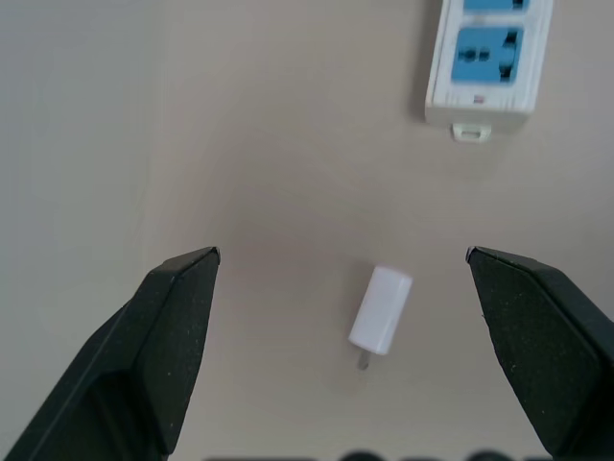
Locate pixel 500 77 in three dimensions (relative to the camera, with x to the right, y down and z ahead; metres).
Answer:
(0.101, -0.081, 0.197)

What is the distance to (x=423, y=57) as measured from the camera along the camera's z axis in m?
0.237

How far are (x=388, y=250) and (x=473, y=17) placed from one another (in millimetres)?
137

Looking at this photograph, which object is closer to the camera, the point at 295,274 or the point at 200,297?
the point at 200,297

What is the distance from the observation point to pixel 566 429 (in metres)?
0.066

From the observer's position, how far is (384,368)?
0.759 ft

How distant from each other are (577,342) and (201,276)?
0.075 metres

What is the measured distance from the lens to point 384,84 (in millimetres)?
244

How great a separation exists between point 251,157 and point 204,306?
0.193m

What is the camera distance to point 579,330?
0.204 feet

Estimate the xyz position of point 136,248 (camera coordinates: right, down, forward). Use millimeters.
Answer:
(-135, 13, 300)

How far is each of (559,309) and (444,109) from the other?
0.556 feet

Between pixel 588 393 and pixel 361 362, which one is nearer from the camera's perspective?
pixel 588 393

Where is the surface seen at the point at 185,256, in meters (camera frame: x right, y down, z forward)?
(-0.029, 0.006, 0.091)

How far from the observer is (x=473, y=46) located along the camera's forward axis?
0.202 metres

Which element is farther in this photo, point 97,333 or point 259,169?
point 259,169

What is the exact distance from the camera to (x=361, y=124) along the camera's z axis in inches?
9.74

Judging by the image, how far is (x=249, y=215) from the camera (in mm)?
269

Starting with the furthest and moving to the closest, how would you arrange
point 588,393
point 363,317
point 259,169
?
point 259,169 > point 363,317 > point 588,393

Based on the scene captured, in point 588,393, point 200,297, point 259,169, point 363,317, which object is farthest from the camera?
point 259,169

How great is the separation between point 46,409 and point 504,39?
0.237m

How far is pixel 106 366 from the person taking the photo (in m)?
0.058
